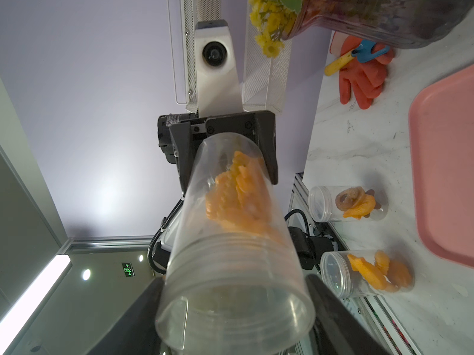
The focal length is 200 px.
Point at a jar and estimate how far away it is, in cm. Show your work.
Location: (403, 22)
Endpoints: (294, 22), (458, 22)
Span in the image = 458 - 294 = 164 px
Actual span ≈ 21.2 cm
Depth = focal length * actual span / span in the image = 200 * 21.2 / 164 = 25.9 cm
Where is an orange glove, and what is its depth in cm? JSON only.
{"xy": [361, 75], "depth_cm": 40.3}
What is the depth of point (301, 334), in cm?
7.8
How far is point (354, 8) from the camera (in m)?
0.251
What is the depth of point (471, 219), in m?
0.243
